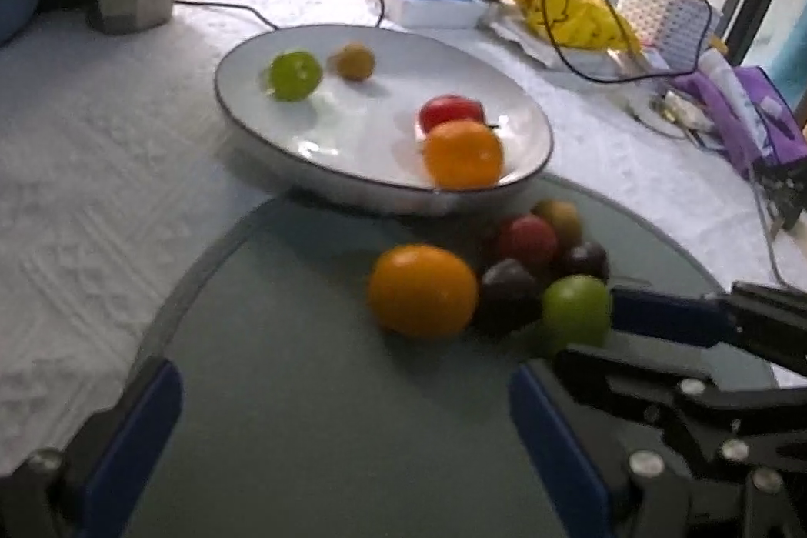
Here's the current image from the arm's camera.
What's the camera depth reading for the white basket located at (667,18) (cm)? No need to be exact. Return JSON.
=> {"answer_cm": 37}
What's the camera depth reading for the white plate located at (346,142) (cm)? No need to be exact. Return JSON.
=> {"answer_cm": 23}
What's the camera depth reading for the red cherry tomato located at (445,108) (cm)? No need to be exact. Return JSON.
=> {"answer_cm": 22}
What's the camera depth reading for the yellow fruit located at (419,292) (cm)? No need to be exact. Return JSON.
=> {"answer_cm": 15}
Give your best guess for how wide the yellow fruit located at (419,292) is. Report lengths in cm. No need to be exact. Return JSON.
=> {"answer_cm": 4}
